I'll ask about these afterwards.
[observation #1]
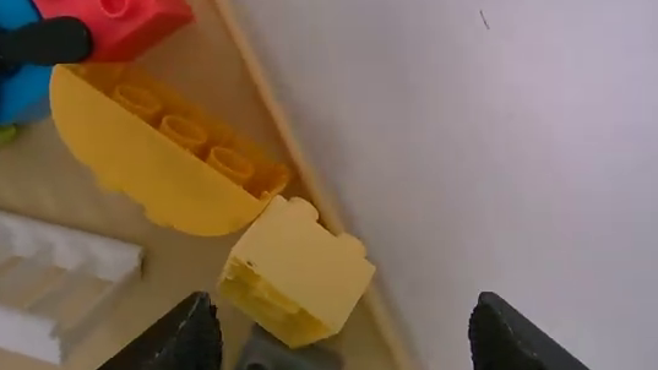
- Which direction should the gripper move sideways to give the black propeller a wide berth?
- Right
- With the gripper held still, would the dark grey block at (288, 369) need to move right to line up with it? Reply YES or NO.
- YES
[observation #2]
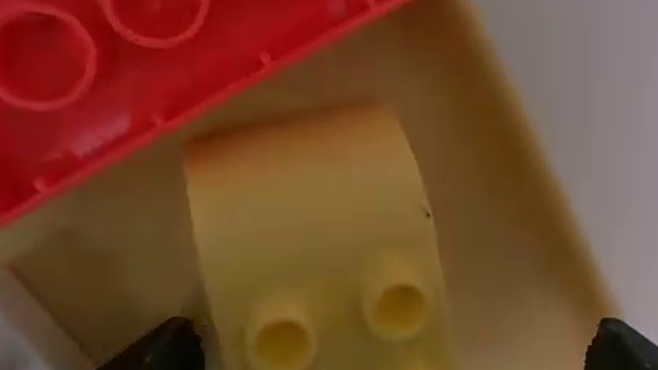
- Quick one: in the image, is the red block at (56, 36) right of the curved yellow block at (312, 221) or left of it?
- Left
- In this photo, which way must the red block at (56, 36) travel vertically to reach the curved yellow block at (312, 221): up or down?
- Down
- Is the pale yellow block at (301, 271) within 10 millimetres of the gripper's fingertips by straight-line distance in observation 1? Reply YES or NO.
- NO
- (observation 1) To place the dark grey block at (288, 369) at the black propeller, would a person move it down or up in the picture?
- Up
